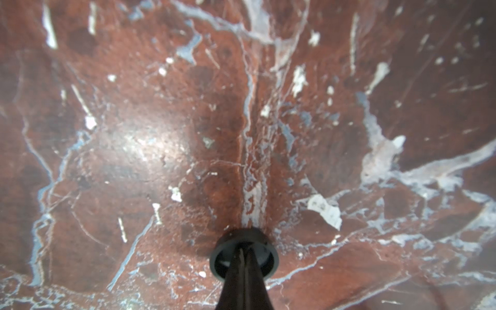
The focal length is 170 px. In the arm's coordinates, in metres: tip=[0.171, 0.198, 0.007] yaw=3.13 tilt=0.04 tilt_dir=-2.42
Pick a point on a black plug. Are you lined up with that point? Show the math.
Black plug: at (219, 252)
Going straight down, the gripper lands at: (243, 251)
Error right in the picture ≈ -0.012 m
Error up in the picture ≈ 0.008 m
Picture right, in the arm's axes = (cos(yaw), sin(yaw)) = (cos(3.13), sin(3.13)) = (-1.000, 0.012)
Picture up, in the arm's axes = (-sin(yaw), cos(yaw)) = (-0.012, -1.000)
Move = error right × picture right + error up × picture up = -0.012 × (-1.000, 0.012) + 0.008 × (-0.012, -1.000) = (0.012, -0.008) m
Goal = tip + move = (0.171, 0.198) + (0.012, -0.008) = (0.183, 0.190) m
Length of the move = √(0.012² + (-0.008)²) = 0.014 m
Lined up (within 0.02 m)? 0.014 < 0.02, so yes
